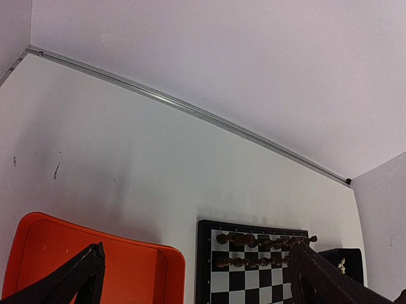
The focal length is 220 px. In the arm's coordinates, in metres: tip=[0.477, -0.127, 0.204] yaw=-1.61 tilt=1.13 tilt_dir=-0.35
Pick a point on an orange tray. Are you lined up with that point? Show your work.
Orange tray: at (60, 247)
Going straight down, the gripper lands at: (114, 265)
Error right in the image ≈ -0.069 m
Error up in the image ≈ 0.008 m
Image right, in the arm's axes = (cos(yaw), sin(yaw)) = (cos(-1.61), sin(-1.61)) = (-0.039, -0.999)
Image up, in the arm's axes = (-sin(yaw), cos(yaw)) = (0.999, -0.039)
Move = error right * image right + error up * image up = -0.069 * (-0.039, -0.999) + 0.008 * (0.999, -0.039) = (0.011, 0.069) m
Target = tip + move = (0.477, -0.127) + (0.011, 0.069) = (0.488, -0.058) m
Distance to move = sqrt(0.011^2 + 0.069^2) = 0.070 m
Lined up (within 0.02 m)? 0.070 >= 0.02, so no
